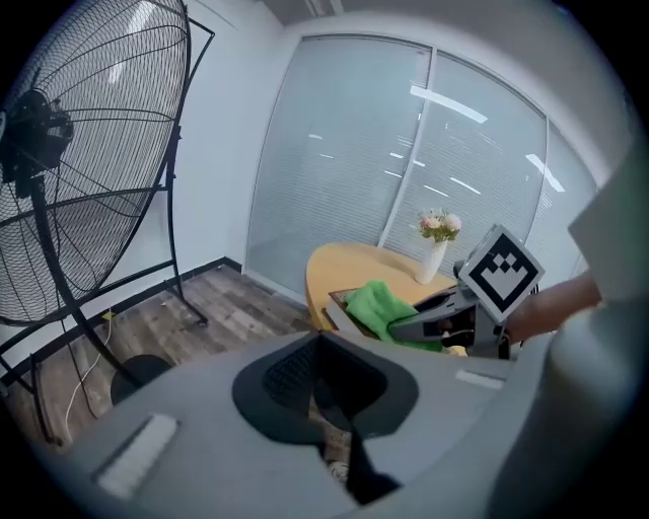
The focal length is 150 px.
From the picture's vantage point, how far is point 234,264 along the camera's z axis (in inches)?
57.71

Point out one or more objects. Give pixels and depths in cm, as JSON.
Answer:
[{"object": "cloth", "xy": [380, 307], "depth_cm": 22.7}]

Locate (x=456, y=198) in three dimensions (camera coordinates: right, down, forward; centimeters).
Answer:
(87.2, -39.5, 77.0)

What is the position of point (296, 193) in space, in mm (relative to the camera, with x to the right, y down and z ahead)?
(-196, -493, 1088)

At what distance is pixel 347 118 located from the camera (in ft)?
2.70

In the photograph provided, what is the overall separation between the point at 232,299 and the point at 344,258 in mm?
1058

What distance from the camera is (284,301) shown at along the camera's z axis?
1.32 meters

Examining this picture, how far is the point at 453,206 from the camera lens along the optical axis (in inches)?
31.18

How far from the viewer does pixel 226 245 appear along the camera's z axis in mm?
1452

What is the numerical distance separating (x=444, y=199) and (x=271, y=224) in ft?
4.25

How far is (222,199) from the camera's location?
3.965ft

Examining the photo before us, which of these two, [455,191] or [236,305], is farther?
[236,305]

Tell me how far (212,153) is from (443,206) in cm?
173.0

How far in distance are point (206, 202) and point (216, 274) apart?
68.7 centimetres

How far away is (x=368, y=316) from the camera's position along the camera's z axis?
0.740ft

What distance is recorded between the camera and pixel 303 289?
132.2 cm

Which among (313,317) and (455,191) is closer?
(313,317)

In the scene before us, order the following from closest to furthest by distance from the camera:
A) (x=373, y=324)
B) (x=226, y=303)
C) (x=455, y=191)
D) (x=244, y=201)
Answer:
(x=373, y=324) < (x=455, y=191) < (x=226, y=303) < (x=244, y=201)
